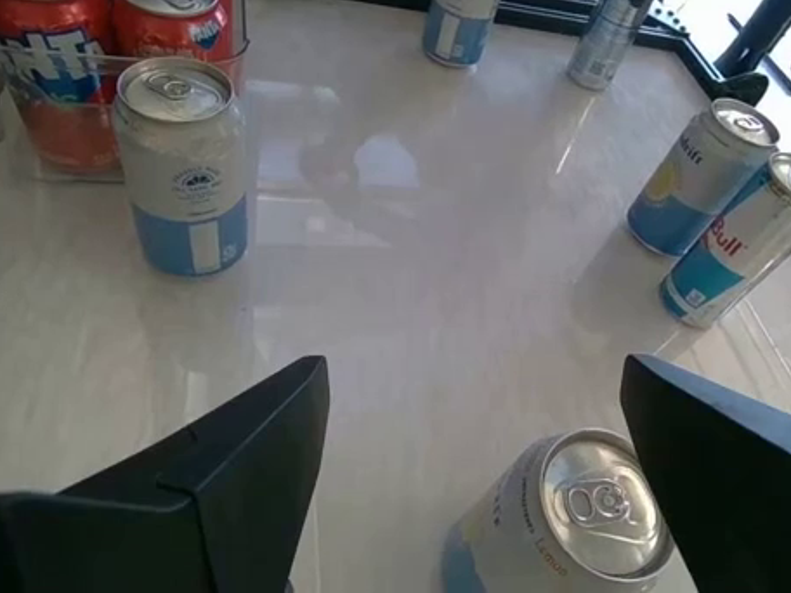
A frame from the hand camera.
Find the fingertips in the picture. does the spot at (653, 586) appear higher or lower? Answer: lower
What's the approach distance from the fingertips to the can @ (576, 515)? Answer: about 5.6 cm
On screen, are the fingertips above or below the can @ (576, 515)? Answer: above
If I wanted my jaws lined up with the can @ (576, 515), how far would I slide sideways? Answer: right 4.0 cm
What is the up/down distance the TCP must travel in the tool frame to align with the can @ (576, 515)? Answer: down 8.6 cm
